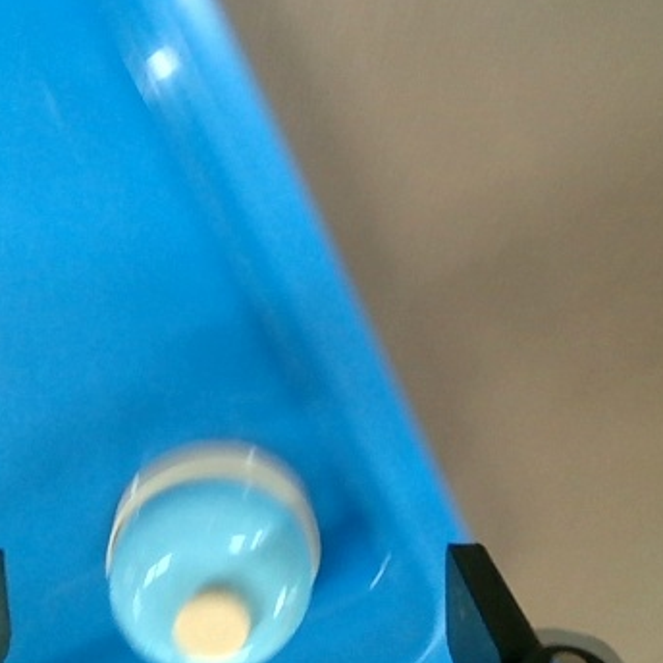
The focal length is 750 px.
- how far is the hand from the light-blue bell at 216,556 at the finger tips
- 0.034 m.
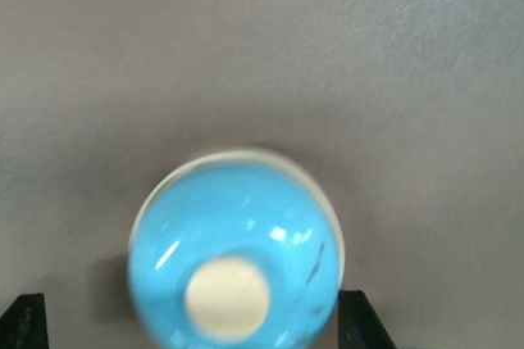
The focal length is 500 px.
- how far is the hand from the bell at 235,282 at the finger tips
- 0.044 m.
